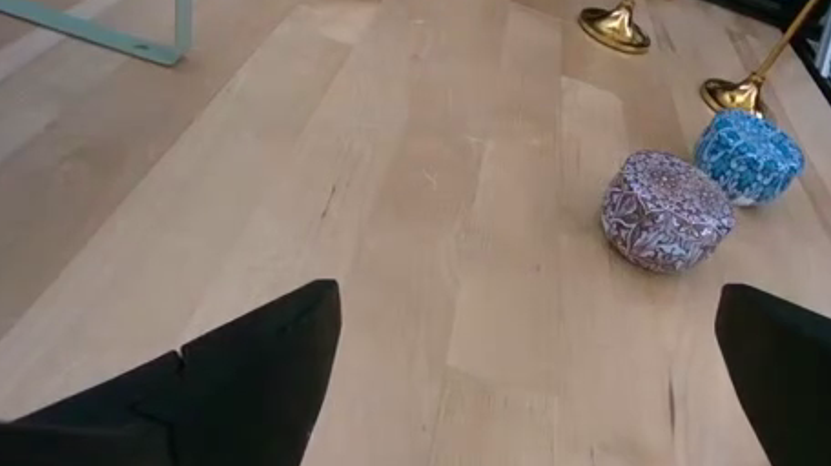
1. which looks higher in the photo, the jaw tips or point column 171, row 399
the jaw tips
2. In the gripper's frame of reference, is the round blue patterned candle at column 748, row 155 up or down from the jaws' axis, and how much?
down 4.1 centimeters
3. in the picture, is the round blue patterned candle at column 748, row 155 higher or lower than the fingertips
higher
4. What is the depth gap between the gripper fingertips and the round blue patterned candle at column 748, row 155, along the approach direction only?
25.9 centimeters
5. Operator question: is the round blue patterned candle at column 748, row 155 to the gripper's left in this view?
no
